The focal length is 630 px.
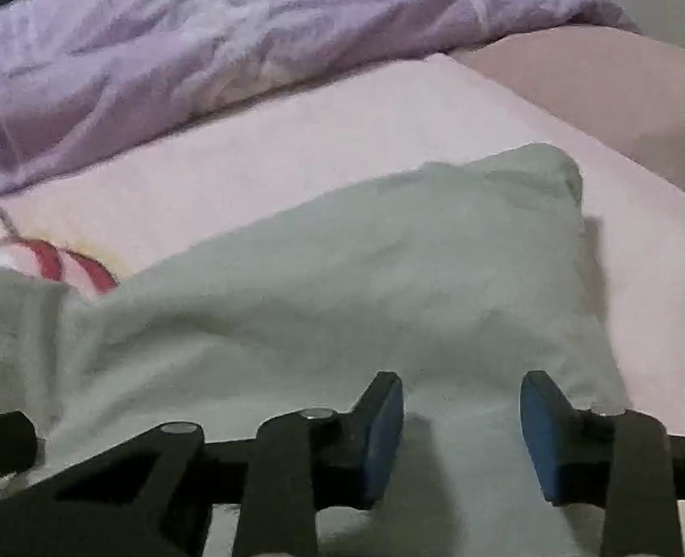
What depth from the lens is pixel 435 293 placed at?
0.175 meters

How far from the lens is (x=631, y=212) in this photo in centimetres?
26.2

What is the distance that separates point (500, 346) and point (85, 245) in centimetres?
25.7

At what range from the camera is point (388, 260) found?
18.8cm

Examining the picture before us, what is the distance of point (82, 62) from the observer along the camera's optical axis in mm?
428

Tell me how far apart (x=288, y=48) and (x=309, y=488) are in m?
0.411

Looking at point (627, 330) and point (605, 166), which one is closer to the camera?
point (627, 330)

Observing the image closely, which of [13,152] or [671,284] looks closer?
[671,284]

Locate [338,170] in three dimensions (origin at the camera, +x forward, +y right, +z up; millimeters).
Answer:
(340, -3, 59)

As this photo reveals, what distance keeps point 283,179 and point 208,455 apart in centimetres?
26.4

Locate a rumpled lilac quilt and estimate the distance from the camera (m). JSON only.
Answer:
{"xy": [160, 43], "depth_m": 0.437}

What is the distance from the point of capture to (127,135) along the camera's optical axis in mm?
420

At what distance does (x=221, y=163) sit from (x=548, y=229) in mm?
234

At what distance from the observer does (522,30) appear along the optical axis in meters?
0.494

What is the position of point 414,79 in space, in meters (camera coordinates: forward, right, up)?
(0.427, 0.049, 0.140)

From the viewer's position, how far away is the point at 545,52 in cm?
44.7

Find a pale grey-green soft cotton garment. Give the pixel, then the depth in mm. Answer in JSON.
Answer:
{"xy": [322, 298], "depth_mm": 182}

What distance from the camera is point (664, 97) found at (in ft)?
1.251

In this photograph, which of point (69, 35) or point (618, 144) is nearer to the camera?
point (618, 144)
